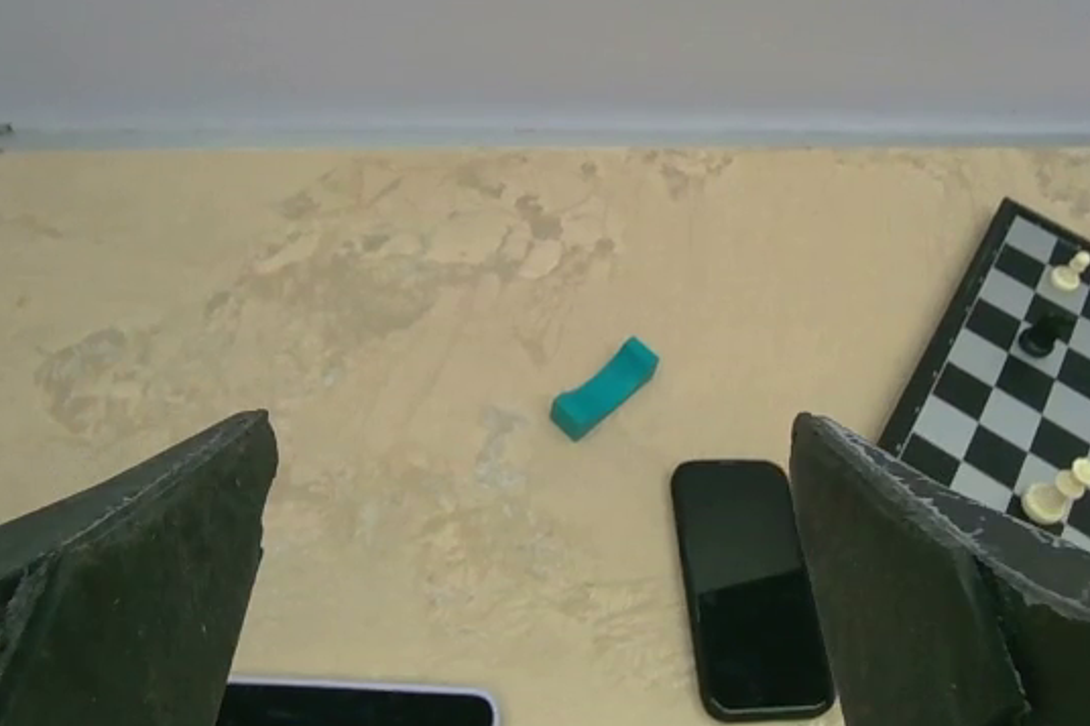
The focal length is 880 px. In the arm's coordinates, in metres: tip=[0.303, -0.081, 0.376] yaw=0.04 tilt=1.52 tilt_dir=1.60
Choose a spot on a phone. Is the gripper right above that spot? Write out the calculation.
Phone: pixel (765, 682)
Where the gripper would land: below the image
Error right in the image ≈ 0.157 m
Error up in the image ≈ 0.054 m
Image right, in the arm's axes = (cos(yaw), sin(yaw)) = (cos(0.04), sin(0.04)) = (0.999, 0.040)
Image up, in the arm's axes = (-sin(yaw), cos(yaw)) = (-0.040, 0.999)
Move = error right × image right + error up × image up = 0.157 × (0.999, 0.040) + 0.054 × (-0.040, 0.999) = (0.155, 0.060) m
New position = tip + move = (0.303, -0.081) + (0.155, 0.060) = (0.458, -0.021) m
Length of the move = √(0.155² + 0.060²) = 0.166 m
Lined up (within 0.02 m)? 0.166 ≥ 0.02, so no
